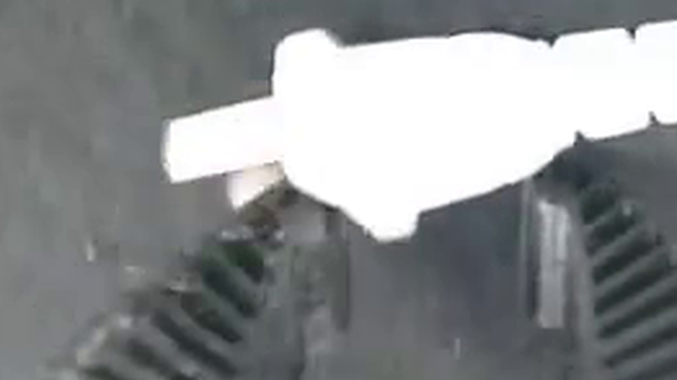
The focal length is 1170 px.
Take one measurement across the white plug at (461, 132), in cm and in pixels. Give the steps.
Physical size ~ 5.0 cm
Edges: (166, 141), (643, 127)
Size in the image = sqrt((643 - 166)**2 + (141 - 127)**2) = 477 px
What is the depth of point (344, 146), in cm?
11.3
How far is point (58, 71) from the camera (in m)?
0.124
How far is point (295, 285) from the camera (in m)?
0.113
